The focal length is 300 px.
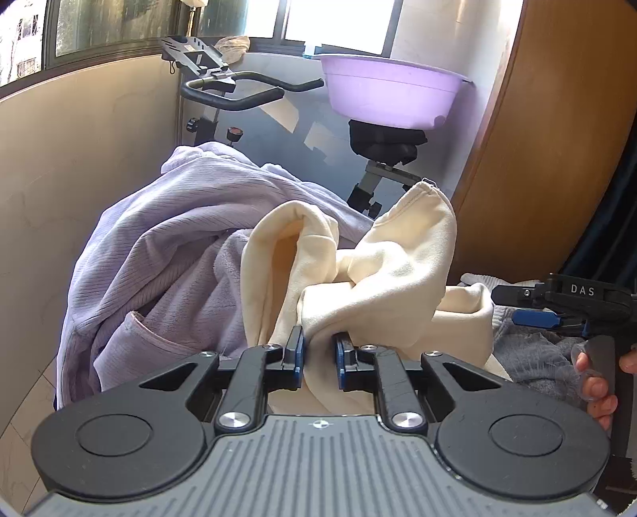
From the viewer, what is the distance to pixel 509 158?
44.4 cm

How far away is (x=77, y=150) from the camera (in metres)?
0.724

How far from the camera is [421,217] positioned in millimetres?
154

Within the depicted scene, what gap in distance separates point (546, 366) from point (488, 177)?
0.360 m

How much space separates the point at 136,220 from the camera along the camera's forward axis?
0.250 metres

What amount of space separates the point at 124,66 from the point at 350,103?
0.890 m

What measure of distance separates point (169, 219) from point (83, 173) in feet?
3.078

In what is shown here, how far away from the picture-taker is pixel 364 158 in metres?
1.112

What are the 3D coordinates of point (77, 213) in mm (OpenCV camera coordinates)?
(-892, -176, 815)

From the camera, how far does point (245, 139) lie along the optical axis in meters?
1.210

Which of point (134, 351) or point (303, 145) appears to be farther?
point (303, 145)

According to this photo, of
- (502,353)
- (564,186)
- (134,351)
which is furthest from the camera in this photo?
(564,186)

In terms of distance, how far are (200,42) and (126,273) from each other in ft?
3.275

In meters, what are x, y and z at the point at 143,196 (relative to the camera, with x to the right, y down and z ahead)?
(-0.197, -0.072, 0.284)

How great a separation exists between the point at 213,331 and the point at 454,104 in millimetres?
863

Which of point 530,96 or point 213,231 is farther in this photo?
point 530,96

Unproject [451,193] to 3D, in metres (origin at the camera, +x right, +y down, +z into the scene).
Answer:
(0.341, -0.176, 0.705)

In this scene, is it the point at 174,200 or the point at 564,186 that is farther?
the point at 564,186

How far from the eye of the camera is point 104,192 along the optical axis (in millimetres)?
920

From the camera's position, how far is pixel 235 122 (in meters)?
1.173

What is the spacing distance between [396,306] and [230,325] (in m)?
0.167

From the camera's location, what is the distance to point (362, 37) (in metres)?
0.959

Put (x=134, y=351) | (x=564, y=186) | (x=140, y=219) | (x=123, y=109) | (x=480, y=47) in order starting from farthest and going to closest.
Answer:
(x=123, y=109)
(x=480, y=47)
(x=564, y=186)
(x=140, y=219)
(x=134, y=351)
